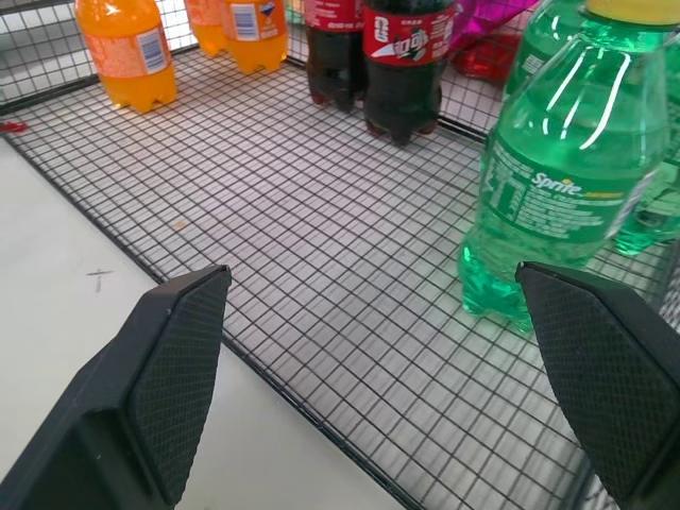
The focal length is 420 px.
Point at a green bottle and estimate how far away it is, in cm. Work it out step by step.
Position in the image: (564, 170)
Edges: (494, 127), (646, 185)
Apparent size = sqrt((646 - 494)^2 + (185 - 127)^2) = 163 px
Actual size: about 6.0 cm
Distance = focal length * actual size / apparent size = 420 * 6.0 / 163 = 15.5 cm
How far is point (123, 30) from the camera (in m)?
0.322
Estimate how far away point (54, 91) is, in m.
0.393
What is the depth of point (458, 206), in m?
0.291
